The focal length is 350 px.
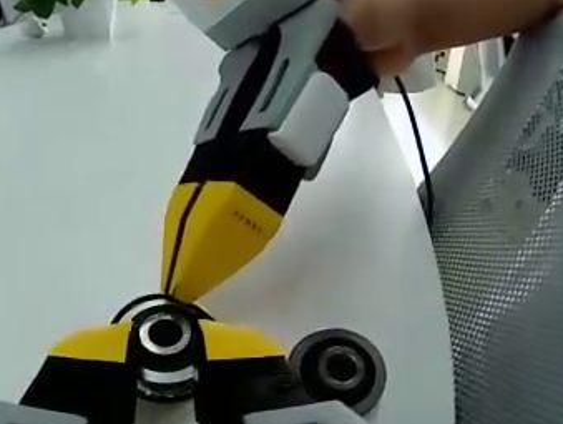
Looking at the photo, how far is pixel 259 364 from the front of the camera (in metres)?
0.090

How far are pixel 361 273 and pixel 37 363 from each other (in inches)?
6.63

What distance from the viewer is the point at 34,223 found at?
17.3cm

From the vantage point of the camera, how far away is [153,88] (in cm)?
38.3

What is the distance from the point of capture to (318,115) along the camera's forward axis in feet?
0.395

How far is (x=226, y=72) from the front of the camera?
0.171 meters

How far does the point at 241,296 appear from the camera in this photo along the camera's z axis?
0.169 metres

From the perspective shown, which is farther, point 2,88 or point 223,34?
point 2,88

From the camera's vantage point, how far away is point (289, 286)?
181 millimetres

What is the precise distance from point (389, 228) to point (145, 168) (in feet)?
0.592

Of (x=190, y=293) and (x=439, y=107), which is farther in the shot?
(x=439, y=107)

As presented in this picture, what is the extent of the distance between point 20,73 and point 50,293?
1.490 ft

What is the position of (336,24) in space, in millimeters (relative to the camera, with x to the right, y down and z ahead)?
(27, -74, 128)

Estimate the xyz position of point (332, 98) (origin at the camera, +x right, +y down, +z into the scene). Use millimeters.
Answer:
(20, -39, 122)

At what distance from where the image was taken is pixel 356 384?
0.123 metres

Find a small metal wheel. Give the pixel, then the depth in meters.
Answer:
[165, 335], 0.124 meters

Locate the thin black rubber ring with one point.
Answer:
(146, 305)

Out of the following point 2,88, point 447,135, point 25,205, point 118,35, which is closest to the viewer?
point 25,205

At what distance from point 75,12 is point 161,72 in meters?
0.378
